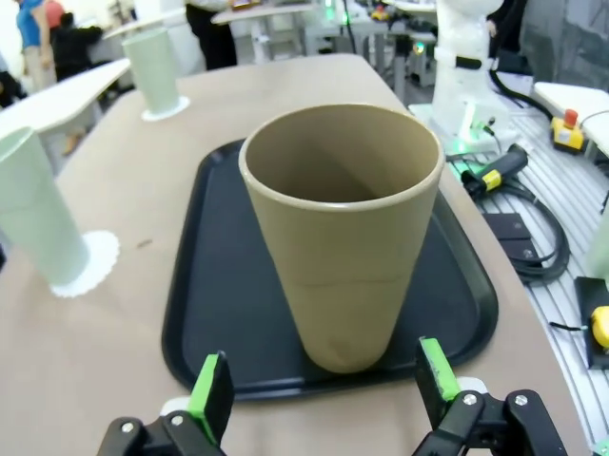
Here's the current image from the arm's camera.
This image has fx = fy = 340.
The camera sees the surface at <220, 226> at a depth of 12.3 in.
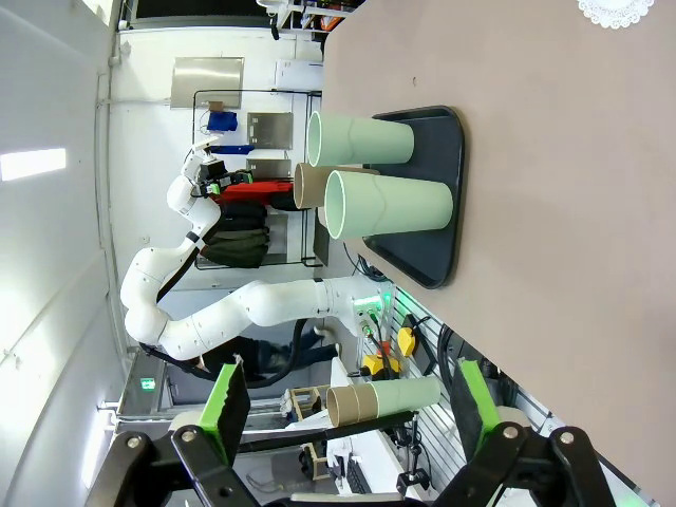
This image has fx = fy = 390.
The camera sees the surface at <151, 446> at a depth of 3.5 in.
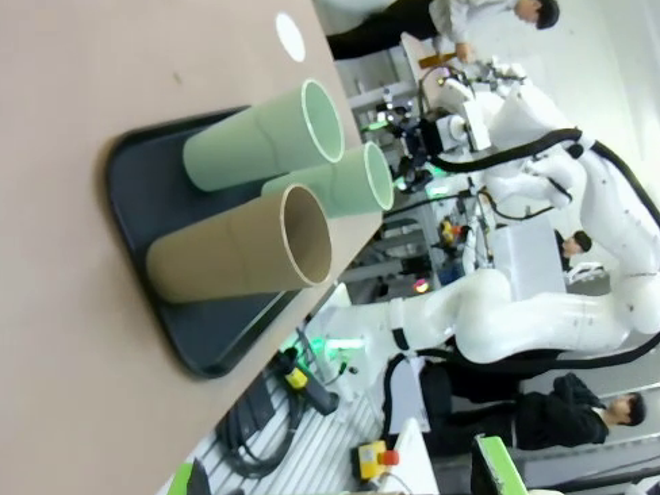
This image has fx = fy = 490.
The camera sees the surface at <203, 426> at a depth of 17.4 in.
